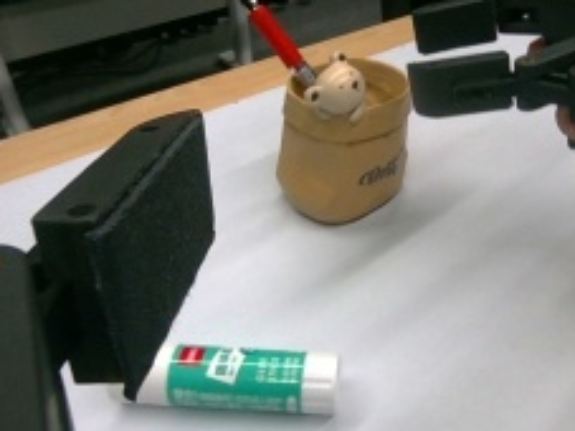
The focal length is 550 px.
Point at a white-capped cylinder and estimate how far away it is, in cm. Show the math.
Pixel: (203, 376)
Opposite edges: (235, 409), (239, 349)
Apparent size = sqrt((239 - 235)**2 + (409 - 349)**2) = 60 px
Physical size ~ 2.5 cm
Depth = focal length * physical size / apparent size = 550 * 2.5 / 60 = 22.9 cm
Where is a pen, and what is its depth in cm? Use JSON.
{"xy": [264, 21], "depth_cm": 31.1}
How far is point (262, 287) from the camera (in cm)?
30.0
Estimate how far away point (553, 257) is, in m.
0.32
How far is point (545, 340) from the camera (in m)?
0.27
